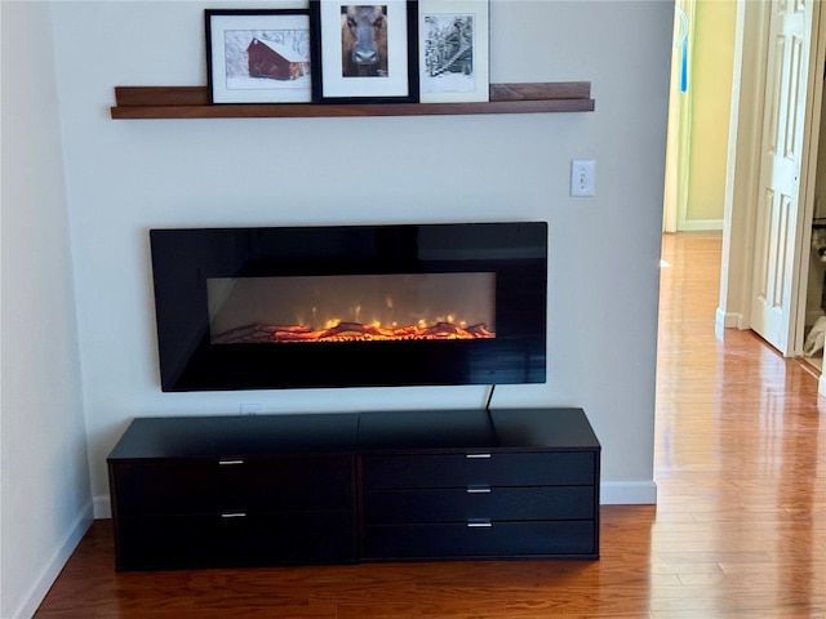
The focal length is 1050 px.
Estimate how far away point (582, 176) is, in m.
3.371
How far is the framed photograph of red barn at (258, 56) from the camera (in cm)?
321.1
